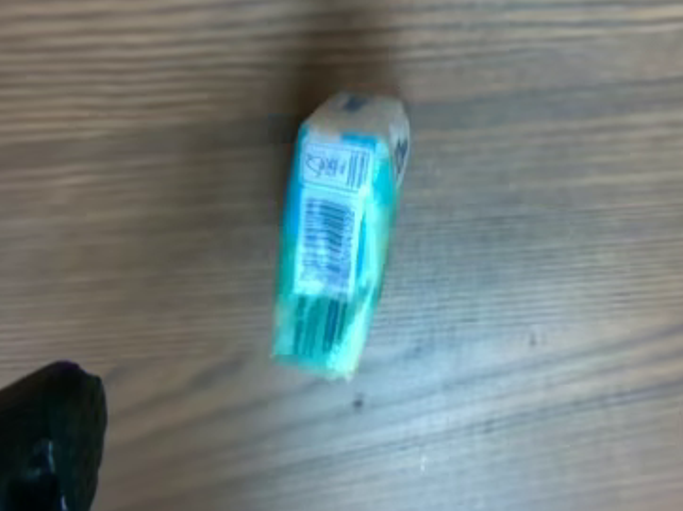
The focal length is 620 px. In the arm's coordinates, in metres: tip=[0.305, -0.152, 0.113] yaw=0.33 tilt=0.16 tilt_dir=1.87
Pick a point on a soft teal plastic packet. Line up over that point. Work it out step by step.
Soft teal plastic packet: pixel (353, 140)
Spot straight below the gripper: (386, 232)
Offset right in the picture ≈ -0.008 m
Offset up in the picture ≈ 0.026 m
Picture right, in the arm's axes = (cos(yaw), sin(yaw)) = (cos(0.33), sin(0.33)) = (0.946, 0.324)
Picture up, in the arm's axes = (-sin(yaw), cos(yaw)) = (-0.324, 0.946)
Move = offset right × picture right + offset up × picture up = -0.008 × (0.946, 0.324) + 0.026 × (-0.324, 0.946) = (-0.016, 0.022) m
Goal = tip + move = (0.305, -0.152) + (-0.016, 0.022) = (0.289, -0.130) m
Length of the move = √((-0.016)² + 0.022²) = 0.027 m
Already lined up (within 0.02 m)? 0.027 ≥ 0.02, so no
